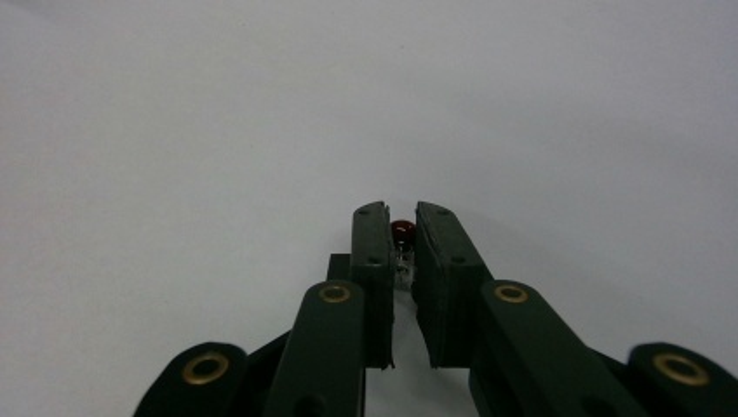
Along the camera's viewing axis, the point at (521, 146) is 132mm out.
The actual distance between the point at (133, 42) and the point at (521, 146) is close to 170mm.
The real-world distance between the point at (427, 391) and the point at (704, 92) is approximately 147mm.
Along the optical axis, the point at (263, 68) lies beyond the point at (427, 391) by 57mm.
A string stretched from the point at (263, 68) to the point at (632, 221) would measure 145mm.
